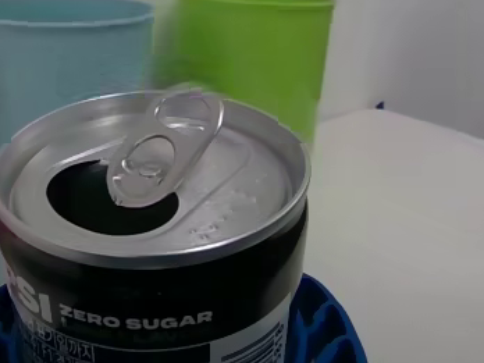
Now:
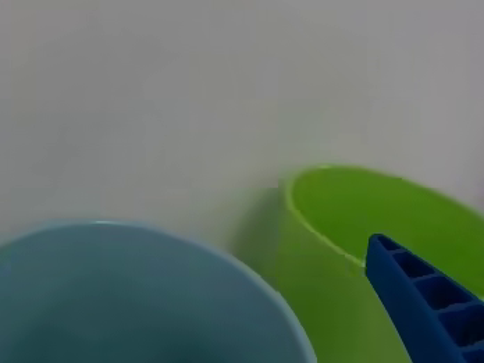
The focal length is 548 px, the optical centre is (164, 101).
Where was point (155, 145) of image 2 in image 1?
out of view
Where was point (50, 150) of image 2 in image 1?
out of view
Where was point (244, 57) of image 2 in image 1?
out of view
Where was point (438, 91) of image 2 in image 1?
out of view
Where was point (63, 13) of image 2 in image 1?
out of view
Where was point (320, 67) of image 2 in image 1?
out of view
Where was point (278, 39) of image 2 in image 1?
out of view
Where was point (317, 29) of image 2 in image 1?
out of view
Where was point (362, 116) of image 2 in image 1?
out of view
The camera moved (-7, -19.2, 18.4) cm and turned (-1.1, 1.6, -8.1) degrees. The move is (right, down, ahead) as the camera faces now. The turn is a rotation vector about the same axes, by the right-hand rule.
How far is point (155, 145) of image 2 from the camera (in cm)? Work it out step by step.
In image 1: out of view, so can't triangulate
Depth ~ 33.9 cm
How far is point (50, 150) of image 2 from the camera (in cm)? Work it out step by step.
In image 1: out of view, so can't triangulate
Depth ~ 29.4 cm
